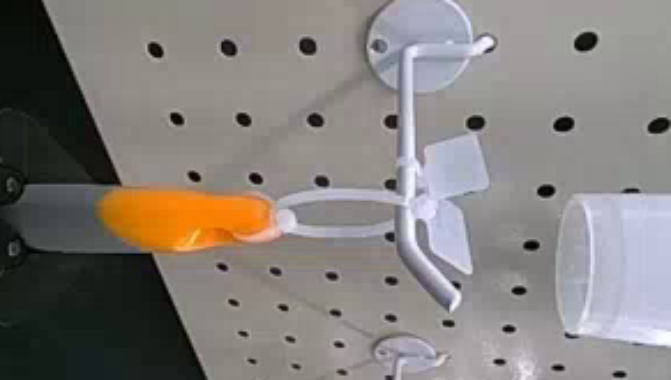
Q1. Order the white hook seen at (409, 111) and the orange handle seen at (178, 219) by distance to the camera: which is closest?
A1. The orange handle

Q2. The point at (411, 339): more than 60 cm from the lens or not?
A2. No

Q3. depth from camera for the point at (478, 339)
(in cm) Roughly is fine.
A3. 26 cm

